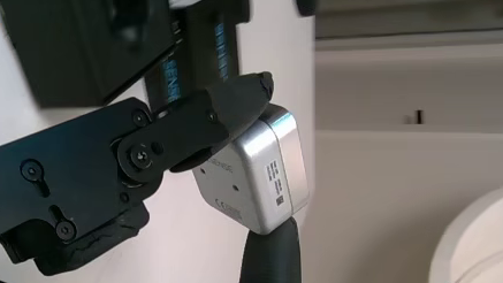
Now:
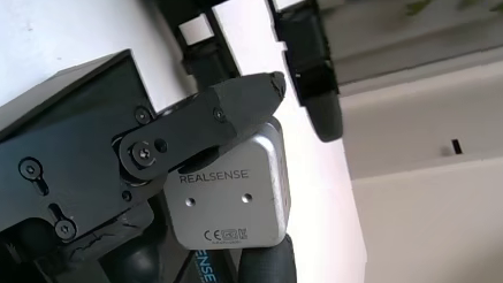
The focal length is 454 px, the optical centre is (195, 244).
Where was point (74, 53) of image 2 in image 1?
out of view
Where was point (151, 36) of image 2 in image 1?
out of view
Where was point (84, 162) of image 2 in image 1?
on the gripper
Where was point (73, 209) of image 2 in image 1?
on the gripper
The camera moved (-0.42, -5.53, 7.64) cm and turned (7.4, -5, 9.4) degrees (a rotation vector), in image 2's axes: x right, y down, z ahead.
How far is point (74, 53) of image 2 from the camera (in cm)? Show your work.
In image 1: out of view, so can't triangulate
Depth by eye ≈ 20.5 cm
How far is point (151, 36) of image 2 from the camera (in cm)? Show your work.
In image 1: out of view, so can't triangulate
Depth by eye ≈ 26.6 cm
